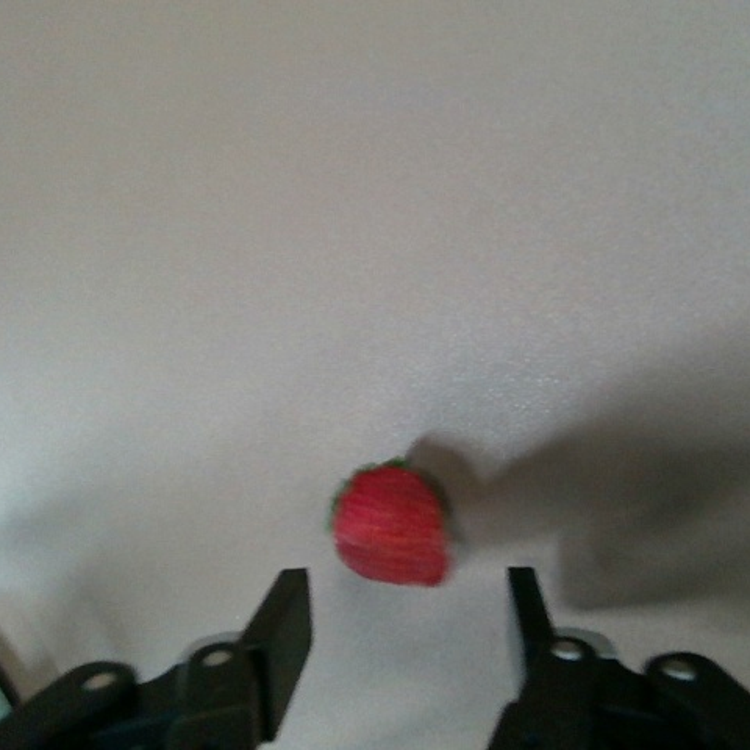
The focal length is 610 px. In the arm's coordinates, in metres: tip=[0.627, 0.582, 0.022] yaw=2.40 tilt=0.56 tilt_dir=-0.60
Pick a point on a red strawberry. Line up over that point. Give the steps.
Red strawberry: pixel (389, 535)
Where the gripper would land: (422, 585)
Offset right in the picture: about -0.007 m
Offset up in the picture: about 0.015 m
Picture right, in the arm's axes = (cos(yaw), sin(yaw)) = (cos(2.40), sin(2.40)) = (-0.737, 0.675)
Picture up, in the arm's axes = (-sin(yaw), cos(yaw)) = (-0.675, -0.737)
Move = offset right * picture right + offset up * picture up = -0.007 * (-0.737, 0.675) + 0.015 * (-0.675, -0.737) = (-0.005, -0.016) m
Target = tip + move = (0.627, 0.582) + (-0.005, -0.016) = (0.622, 0.566) m
Distance to move = sqrt((-0.005)^2 + (-0.016)^2) = 0.017 m
Lined up already (within 0.02 m)? 0.017 < 0.02, so yes
